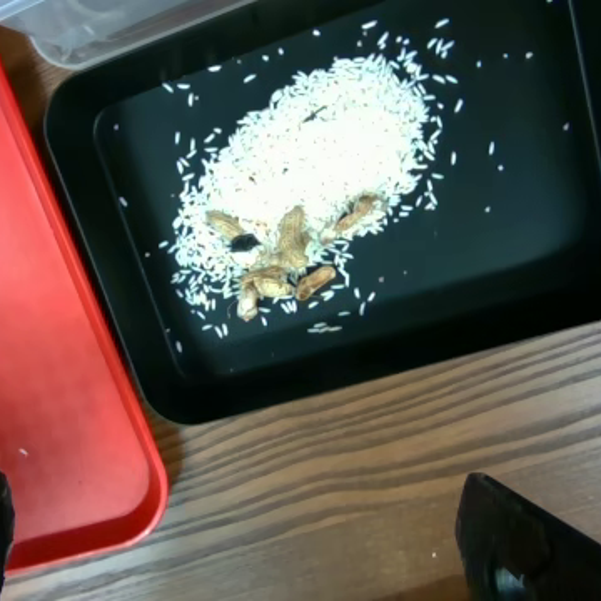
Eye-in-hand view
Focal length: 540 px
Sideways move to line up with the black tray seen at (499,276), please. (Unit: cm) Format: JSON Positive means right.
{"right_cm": 14.2}
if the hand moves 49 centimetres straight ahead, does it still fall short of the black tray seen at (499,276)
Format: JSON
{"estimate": false}
